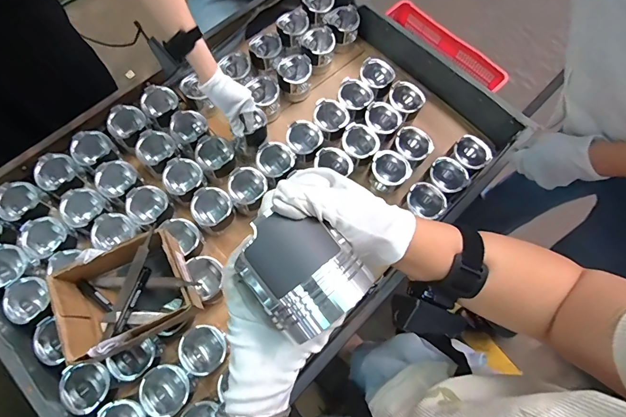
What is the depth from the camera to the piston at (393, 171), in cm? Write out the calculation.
Edges: (388, 149), (388, 194)
Actual size across the line of sight ≈ 10.3 cm
Size in the image = 194 - 149 = 45 px
Focal length ≈ 370 px
Distance from the camera = focal length · actual size / size in the image = 370 · 10.3 / 45 = 84.7 cm
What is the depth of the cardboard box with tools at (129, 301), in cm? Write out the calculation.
Edges: (57, 328), (188, 268)
Actual size across the line of sight ≈ 25.4 cm
Size in the image = √((188 - 57)² + (328 - 268)²) = 144 px
Distance from the camera = focal length · actual size / size in the image = 370 · 25.4 / 144 = 65.3 cm
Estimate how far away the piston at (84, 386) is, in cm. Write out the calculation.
Edges: (84, 362), (84, 416)
Actual size across the line of sight ≈ 9.6 cm
Size in the image = 416 - 362 = 54 px
Distance from the camera = focal length · actual size / size in the image = 370 · 9.6 / 54 = 65.8 cm
